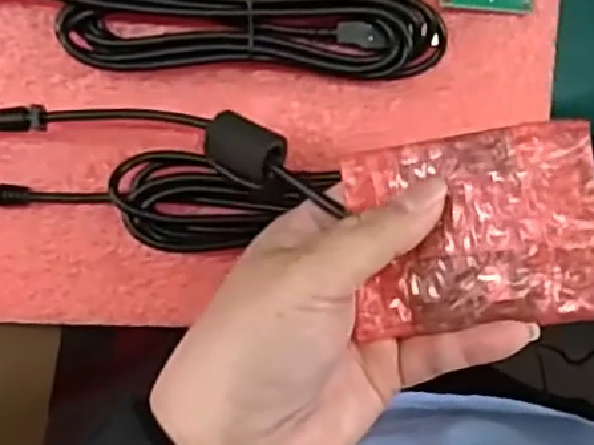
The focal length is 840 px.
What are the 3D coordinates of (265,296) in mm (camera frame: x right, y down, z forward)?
(-10, 24, 277)

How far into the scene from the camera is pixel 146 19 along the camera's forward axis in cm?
36.0

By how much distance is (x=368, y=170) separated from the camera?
0.312 metres

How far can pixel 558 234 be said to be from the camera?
0.276 meters

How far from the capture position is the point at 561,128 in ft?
0.936

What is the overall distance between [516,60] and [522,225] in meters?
0.113

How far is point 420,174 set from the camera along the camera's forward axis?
1.005 ft

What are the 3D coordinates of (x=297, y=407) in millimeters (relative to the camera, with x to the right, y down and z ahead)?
(1, 60, 277)

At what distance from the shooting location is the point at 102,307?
39.0 cm

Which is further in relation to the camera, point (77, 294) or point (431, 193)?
point (77, 294)

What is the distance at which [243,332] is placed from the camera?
0.271m

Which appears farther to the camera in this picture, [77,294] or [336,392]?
[77,294]

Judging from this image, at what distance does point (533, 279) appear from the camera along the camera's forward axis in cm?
28.2

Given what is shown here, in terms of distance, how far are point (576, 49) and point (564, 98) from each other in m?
0.036

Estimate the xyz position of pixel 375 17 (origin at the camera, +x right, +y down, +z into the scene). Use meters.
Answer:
(0.034, -0.087, 0.355)

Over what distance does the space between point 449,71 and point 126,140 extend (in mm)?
145

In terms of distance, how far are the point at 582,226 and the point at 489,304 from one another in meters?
0.043

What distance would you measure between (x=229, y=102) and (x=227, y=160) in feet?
0.132

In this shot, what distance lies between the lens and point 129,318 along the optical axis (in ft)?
1.279

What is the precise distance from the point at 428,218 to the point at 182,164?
12.3 cm

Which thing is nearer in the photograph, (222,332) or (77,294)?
(222,332)
